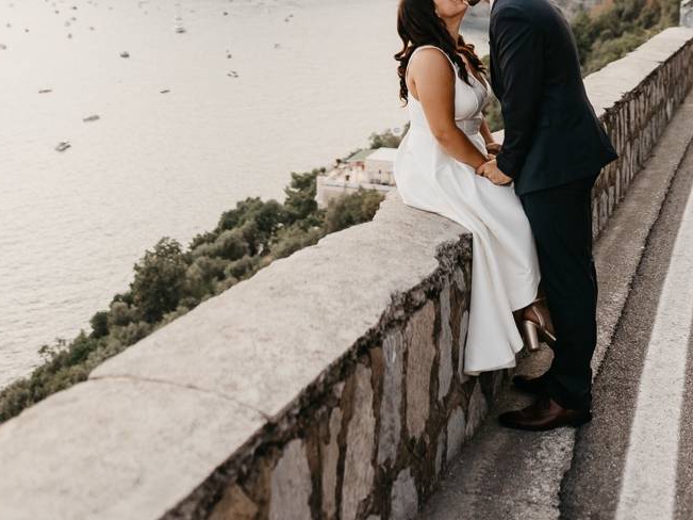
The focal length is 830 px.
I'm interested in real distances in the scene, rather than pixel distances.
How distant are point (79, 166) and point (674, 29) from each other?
54280 mm

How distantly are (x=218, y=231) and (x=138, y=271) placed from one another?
322 inches

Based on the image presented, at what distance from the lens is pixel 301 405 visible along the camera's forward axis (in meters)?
1.67

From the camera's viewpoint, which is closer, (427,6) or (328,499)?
(328,499)

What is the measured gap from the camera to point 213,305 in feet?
6.81

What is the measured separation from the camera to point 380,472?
6.91ft

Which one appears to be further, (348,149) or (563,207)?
(348,149)

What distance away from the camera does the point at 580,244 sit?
2.64m

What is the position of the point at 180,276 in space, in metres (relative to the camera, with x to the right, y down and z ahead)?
(-8.83, 0.88, 43.90)

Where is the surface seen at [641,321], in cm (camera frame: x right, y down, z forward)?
(129, 27, 361)

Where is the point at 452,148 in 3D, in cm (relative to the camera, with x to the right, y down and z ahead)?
(35, -36, 271)

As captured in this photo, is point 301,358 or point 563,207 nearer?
point 301,358

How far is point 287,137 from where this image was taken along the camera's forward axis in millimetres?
63264

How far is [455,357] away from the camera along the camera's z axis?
254 cm

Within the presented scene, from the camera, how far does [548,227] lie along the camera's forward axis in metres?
2.60

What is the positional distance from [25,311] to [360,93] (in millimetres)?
35312

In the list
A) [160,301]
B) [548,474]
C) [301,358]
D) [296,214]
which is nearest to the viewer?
[301,358]

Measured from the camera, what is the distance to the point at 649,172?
6314 millimetres

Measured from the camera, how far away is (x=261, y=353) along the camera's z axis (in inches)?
70.6

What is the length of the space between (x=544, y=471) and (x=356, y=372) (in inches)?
37.4

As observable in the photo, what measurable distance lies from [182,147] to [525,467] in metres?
62.4

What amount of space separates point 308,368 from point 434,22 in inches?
53.9

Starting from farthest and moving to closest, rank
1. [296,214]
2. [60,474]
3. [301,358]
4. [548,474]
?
[296,214]
[548,474]
[301,358]
[60,474]
